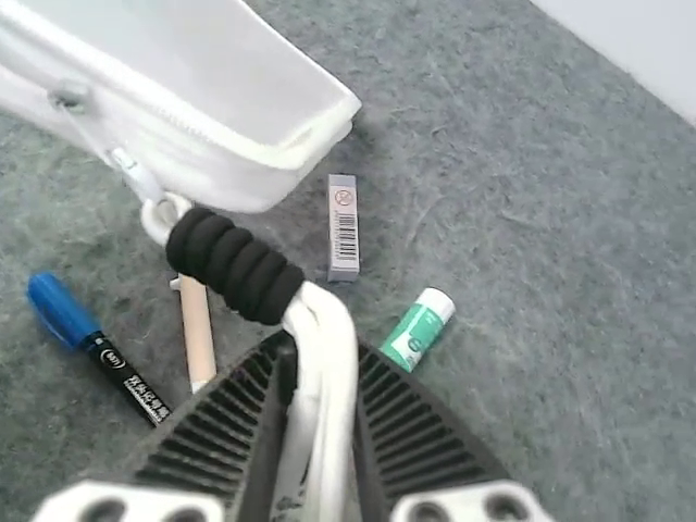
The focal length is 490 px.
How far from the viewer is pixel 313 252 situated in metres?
0.277

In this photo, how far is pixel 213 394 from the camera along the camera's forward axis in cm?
10.1

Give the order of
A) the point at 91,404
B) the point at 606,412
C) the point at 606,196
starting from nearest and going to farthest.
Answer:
the point at 91,404
the point at 606,412
the point at 606,196

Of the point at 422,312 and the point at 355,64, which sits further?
the point at 355,64

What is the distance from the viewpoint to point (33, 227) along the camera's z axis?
9.97 inches

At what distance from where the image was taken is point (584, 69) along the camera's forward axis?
0.385 metres

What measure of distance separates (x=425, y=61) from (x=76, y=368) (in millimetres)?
294

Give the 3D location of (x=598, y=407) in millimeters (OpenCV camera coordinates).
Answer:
(133, 81, 273)

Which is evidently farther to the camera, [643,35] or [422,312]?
[643,35]

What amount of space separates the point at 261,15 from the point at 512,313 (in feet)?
0.866

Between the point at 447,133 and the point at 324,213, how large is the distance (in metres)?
0.109

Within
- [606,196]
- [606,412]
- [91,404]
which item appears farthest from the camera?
[606,196]

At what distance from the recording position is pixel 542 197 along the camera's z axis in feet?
1.073

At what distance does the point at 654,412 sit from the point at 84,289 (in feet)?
1.030

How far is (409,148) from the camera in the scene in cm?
32.1

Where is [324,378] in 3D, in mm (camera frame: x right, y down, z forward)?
(-8, 27, 111)

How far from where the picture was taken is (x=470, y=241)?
0.301 meters

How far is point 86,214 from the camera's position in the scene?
10.29 inches

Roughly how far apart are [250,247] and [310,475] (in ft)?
0.181

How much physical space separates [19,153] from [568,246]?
327mm

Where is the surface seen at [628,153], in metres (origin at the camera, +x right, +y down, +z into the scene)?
(0.197, -0.079, 0.360)

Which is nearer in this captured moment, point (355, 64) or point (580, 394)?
point (580, 394)

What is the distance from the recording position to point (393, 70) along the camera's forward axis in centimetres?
34.7
